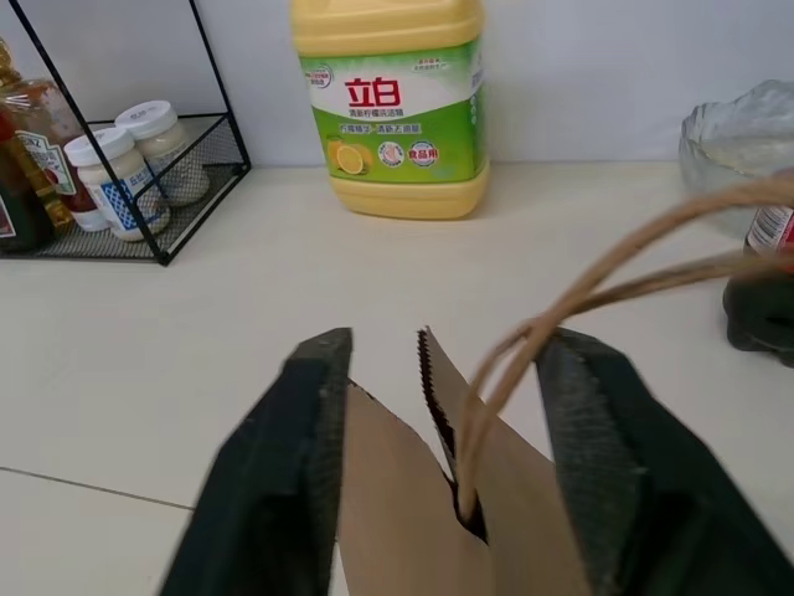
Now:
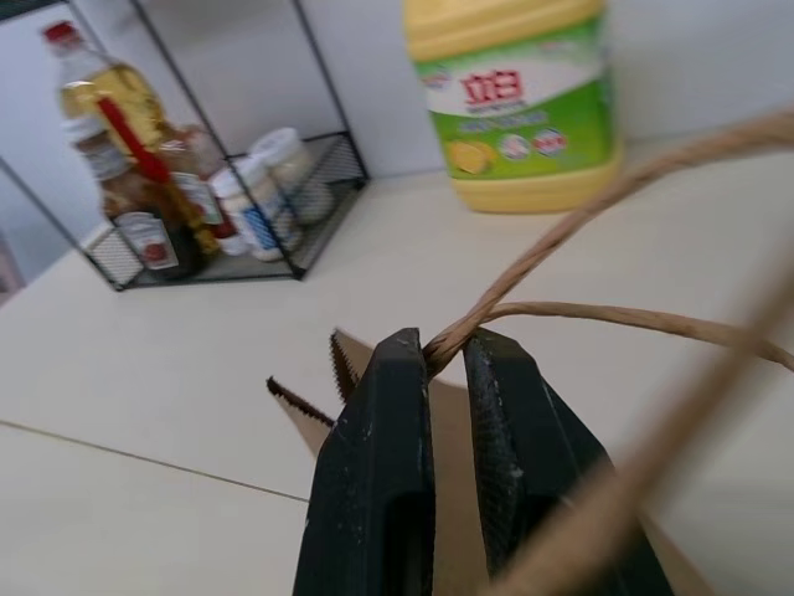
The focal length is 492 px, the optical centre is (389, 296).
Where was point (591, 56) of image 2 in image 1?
[464, 79]
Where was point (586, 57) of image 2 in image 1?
[460, 79]
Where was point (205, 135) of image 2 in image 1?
[58, 94]
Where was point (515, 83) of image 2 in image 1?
[395, 93]
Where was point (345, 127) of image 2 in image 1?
[227, 109]
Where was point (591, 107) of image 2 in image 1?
[462, 126]
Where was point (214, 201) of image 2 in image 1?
[68, 169]
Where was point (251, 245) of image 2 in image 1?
[110, 222]
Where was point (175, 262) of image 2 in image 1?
[12, 233]
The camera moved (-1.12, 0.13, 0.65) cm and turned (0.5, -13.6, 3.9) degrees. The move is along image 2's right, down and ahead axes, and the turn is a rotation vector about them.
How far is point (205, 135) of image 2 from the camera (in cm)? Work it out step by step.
Same point in image 1: (58, 94)
Lens distortion: small
With the camera's turn undone = (58, 94) rotated by (-0.5, 13.6, -3.9) degrees = (197, 139)
Parallax in x = 197 − 205 = -8 px, too small to triangulate
Estimated depth ≈ 51.8 cm
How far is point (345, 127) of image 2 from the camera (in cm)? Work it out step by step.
Same point in image 1: (227, 109)
Lens distortion: small
With the camera's turn undone = (227, 109) rotated by (-0.5, 13.6, -3.9) degrees = (338, 130)
Parallax in x = 338 − 345 = -7 px, too small to triangulate
Estimated depth ≈ 57.0 cm
